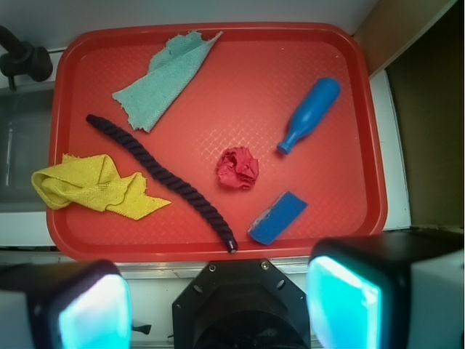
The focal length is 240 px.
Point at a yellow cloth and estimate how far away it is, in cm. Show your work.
Location: (91, 186)
Edges: (32, 175), (145, 190)
Span in pixels = sqrt((145 - 32)^2 + (190 - 175)^2) = 114 px
Actual span ≈ 12.4 cm
Depth = focal length * actual span / span in pixels = 240 * 12.4 / 114 = 26.1 cm
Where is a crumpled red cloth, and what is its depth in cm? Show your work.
Location: (237, 167)
Edges: (216, 168), (258, 168)
Span in pixels = 258 - 216 = 42 px
Actual span ≈ 4.6 cm
Depth = focal length * actual span / span in pixels = 240 * 4.6 / 42 = 26.3 cm
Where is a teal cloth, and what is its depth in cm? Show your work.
Location: (163, 79)
Edges: (128, 116), (197, 31)
Span in pixels = sqrt((197 - 128)^2 + (116 - 31)^2) = 109 px
Actual span ≈ 14.1 cm
Depth = focal length * actual span / span in pixels = 240 * 14.1 / 109 = 31.0 cm
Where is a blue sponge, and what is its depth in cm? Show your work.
Location: (277, 217)
Edges: (256, 240), (298, 198)
Span in pixels = sqrt((298 - 256)^2 + (240 - 198)^2) = 59 px
Actual span ≈ 6.7 cm
Depth = focal length * actual span / span in pixels = 240 * 6.7 / 59 = 27.3 cm
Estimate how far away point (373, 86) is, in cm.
30.9
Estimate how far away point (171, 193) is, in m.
0.286
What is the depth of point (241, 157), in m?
0.258
